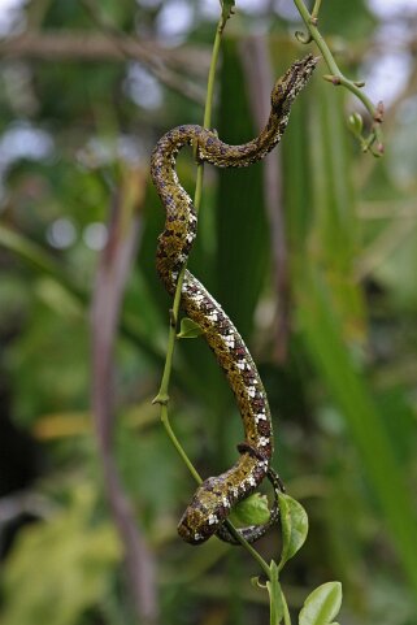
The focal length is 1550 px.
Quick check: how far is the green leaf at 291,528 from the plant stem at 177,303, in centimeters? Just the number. 15.6
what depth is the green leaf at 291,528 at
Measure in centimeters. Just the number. 96.0
